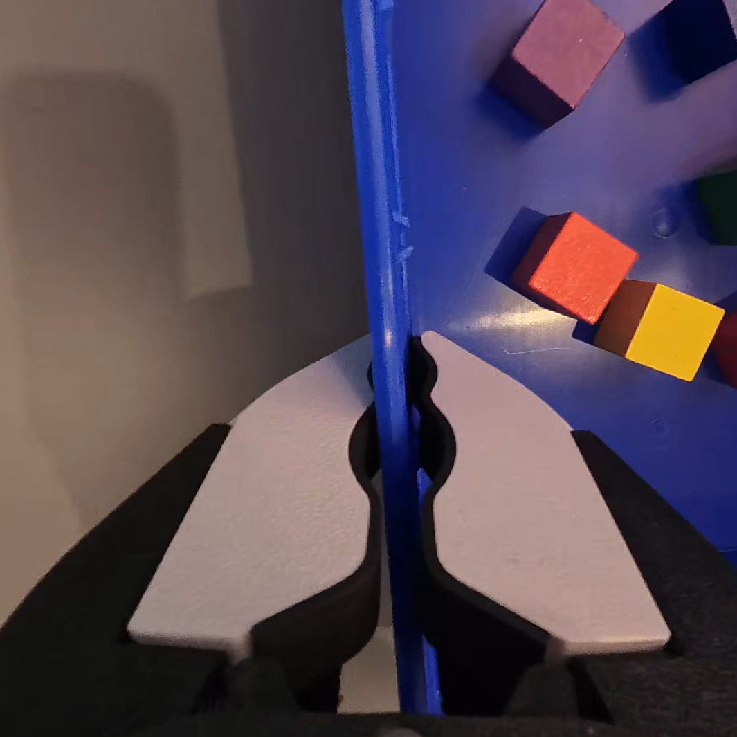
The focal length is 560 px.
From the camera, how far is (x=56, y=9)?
0.571 ft

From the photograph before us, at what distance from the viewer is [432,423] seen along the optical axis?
0.332 ft

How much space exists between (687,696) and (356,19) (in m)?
0.10

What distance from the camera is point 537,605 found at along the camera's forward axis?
6.6 centimetres

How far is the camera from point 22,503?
0.670 feet

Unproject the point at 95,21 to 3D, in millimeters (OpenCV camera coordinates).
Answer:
(-80, -103, 175)

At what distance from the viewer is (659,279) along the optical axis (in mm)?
190

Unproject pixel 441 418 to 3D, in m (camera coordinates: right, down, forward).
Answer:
(0.014, 0.009, 0.098)

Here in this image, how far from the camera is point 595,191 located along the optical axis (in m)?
0.18

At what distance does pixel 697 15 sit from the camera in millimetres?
160

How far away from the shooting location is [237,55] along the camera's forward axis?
6.95 inches

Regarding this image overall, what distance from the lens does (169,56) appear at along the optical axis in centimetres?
17.7

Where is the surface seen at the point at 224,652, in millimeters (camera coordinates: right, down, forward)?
(-15, 32, 63)
